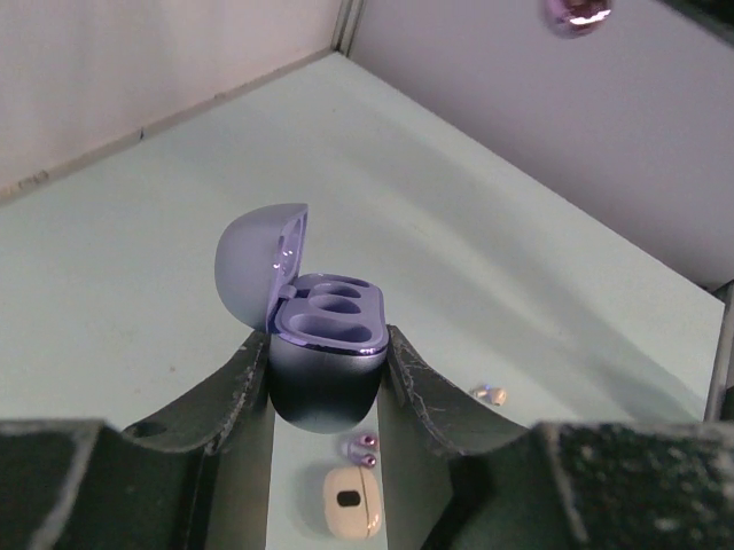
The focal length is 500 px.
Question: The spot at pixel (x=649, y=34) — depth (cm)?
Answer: 64.0cm

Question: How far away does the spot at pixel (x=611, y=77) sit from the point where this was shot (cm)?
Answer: 68.8cm

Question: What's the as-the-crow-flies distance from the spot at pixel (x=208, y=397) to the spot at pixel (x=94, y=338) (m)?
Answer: 0.390m

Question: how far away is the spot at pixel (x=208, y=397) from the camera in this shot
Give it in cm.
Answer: 8.9cm

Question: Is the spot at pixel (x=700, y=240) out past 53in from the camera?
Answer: nope

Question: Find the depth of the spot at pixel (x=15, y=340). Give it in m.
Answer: 0.394m

